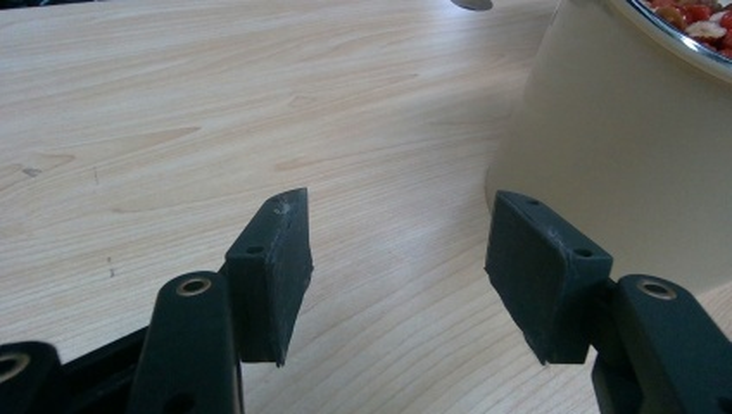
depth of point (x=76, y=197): 20.4 centimetres.
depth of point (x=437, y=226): 21.8 centimetres.
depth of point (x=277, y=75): 29.2 centimetres.
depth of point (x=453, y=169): 24.8 centimetres.
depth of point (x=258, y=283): 7.3 centimetres.
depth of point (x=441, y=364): 17.1 centimetres.
